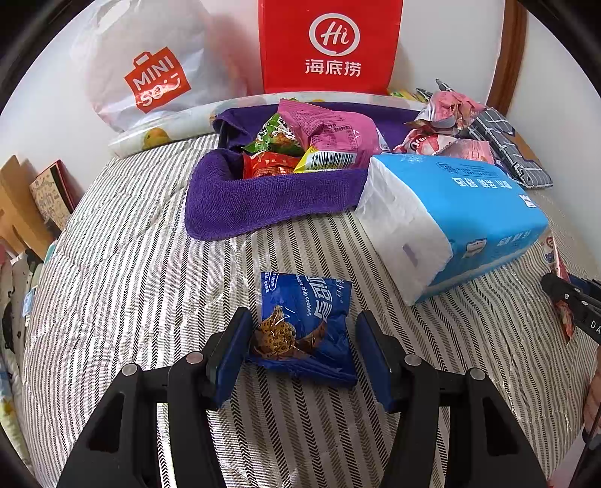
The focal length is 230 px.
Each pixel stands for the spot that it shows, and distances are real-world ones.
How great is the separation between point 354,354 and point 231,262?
0.314ft

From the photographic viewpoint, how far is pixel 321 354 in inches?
4.08

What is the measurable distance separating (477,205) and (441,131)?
0.478 ft

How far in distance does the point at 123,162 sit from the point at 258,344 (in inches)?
13.82

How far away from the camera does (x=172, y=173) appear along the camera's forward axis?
8.80 inches

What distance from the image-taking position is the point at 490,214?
101 millimetres

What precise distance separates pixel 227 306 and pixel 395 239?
0.352ft

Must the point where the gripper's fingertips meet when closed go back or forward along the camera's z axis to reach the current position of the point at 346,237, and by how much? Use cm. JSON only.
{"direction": "forward", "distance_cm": 3.4}

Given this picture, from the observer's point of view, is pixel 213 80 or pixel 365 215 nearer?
pixel 365 215

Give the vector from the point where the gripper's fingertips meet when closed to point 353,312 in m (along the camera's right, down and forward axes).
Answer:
(0.028, -0.003, -0.003)

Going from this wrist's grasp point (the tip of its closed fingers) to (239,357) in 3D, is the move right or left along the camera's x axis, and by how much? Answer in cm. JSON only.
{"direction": "left", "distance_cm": 2.8}

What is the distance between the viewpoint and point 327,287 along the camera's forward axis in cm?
12.0

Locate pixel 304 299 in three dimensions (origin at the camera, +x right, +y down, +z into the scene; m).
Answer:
(0.000, 0.022, 0.115)

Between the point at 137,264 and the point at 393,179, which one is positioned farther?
the point at 137,264

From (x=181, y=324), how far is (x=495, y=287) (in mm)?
226

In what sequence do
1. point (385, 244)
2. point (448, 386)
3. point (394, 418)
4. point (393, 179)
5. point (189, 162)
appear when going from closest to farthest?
point (448, 386) < point (394, 418) < point (393, 179) < point (385, 244) < point (189, 162)

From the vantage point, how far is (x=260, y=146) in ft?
0.697

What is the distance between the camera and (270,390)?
0.320 feet

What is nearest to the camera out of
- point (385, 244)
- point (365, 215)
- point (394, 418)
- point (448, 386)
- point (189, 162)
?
point (448, 386)

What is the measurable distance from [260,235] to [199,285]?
0.055 m

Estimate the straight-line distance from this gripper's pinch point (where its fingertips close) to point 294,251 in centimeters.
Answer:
4.6

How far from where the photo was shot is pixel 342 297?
11.9 centimetres

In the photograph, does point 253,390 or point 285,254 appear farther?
point 285,254

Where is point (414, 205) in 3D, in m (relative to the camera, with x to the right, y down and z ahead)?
(0.057, -0.026, 0.108)

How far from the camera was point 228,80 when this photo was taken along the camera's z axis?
26.7 centimetres

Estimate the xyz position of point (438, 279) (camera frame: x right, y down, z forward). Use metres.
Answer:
(0.069, 0.013, 0.106)

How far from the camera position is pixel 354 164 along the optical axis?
0.167 meters
